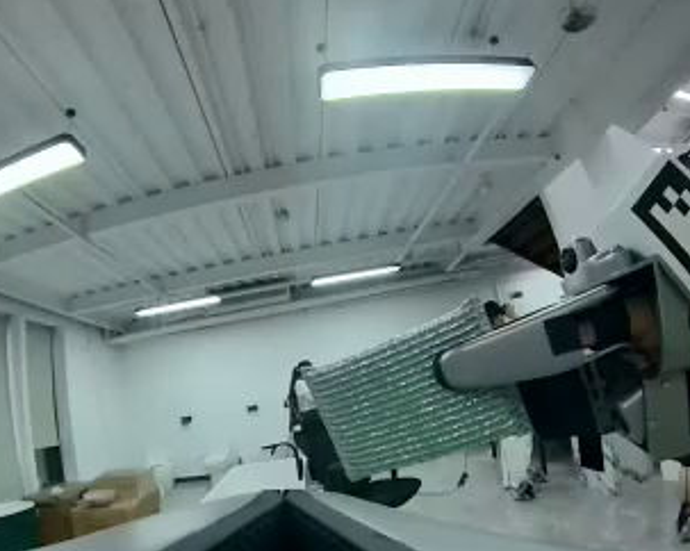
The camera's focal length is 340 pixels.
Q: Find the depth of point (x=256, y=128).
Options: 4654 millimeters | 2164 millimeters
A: 2164 millimeters
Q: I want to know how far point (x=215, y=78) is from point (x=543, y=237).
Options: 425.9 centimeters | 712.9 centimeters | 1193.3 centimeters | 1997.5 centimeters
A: 425.9 centimeters
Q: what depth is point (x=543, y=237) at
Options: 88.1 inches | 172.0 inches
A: 172.0 inches
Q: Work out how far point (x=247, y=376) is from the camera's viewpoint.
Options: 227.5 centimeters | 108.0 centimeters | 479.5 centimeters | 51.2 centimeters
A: 479.5 centimeters
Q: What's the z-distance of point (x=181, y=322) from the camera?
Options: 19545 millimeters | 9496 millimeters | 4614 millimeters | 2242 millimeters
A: 4614 millimeters
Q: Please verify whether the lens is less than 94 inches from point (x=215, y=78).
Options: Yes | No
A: Yes
